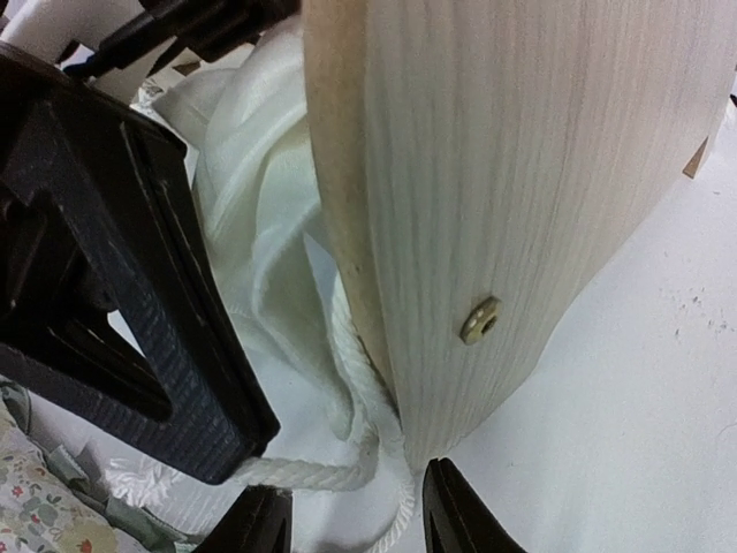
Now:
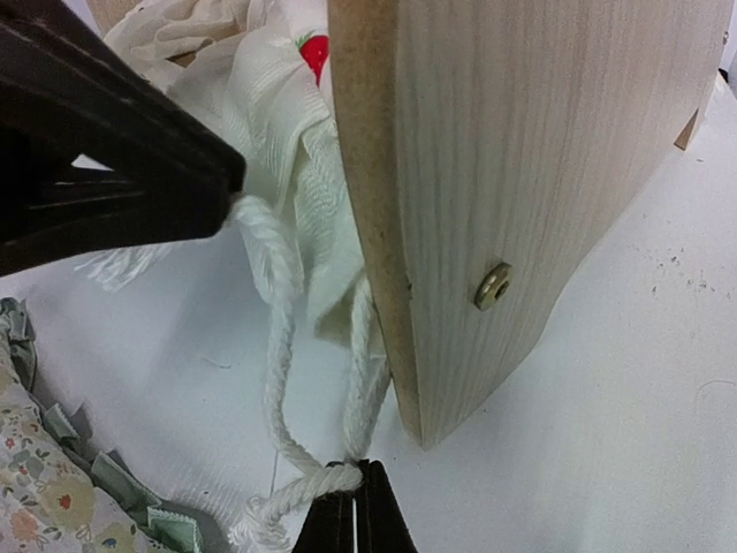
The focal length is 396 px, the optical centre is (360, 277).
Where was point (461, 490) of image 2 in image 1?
hidden
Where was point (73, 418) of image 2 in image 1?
[79, 459]
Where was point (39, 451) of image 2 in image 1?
[50, 496]
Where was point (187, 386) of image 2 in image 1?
hidden
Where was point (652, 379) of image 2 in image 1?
[674, 423]
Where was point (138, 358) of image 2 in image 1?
hidden
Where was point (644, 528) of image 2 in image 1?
out of view
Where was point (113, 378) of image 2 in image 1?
hidden
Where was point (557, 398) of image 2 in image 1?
[585, 445]
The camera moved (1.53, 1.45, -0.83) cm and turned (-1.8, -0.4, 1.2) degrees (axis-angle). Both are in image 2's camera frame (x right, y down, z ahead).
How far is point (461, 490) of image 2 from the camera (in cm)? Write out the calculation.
Match in image 1: hidden, so can't triangulate
Estimated depth ≈ 14.2 cm
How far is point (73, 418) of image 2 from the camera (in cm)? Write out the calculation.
Match in image 1: (79, 459)
Lens distortion: too large to triangulate
Estimated depth ≈ 17.3 cm
